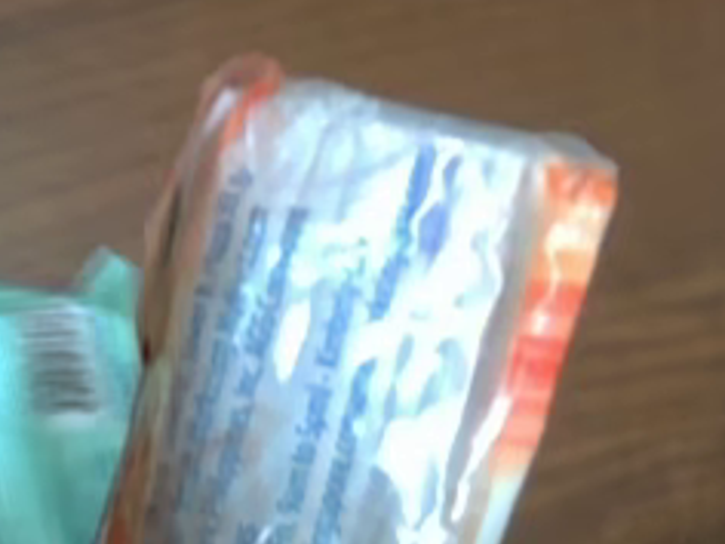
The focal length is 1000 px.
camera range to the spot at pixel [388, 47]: 28.9 cm.
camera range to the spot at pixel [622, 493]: 28.4 cm.
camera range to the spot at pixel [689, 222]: 32.7 cm.
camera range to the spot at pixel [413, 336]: 6.3 cm.
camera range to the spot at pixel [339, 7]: 28.4 cm.
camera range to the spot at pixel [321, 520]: 6.3 cm.
